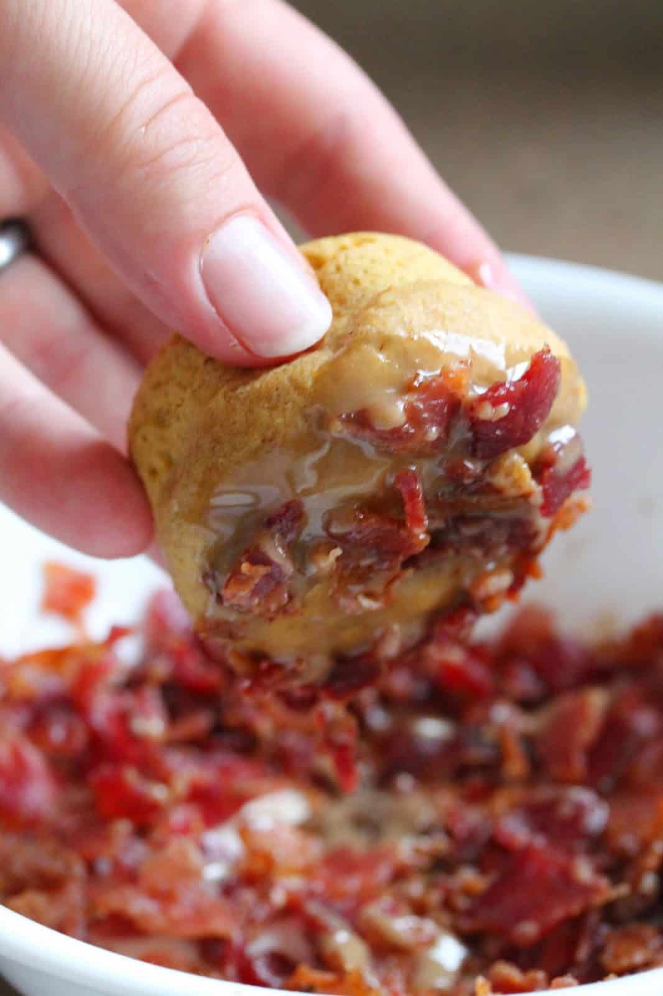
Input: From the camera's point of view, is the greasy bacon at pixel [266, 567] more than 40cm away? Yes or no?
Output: No.
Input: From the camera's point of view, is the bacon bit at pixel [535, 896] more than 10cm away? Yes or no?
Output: Yes.
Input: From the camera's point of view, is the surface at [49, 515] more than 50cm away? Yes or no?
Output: No.
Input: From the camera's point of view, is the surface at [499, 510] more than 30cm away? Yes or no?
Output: No.
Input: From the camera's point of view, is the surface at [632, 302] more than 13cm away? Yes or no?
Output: Yes.
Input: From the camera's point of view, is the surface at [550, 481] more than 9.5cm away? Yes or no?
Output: Yes.
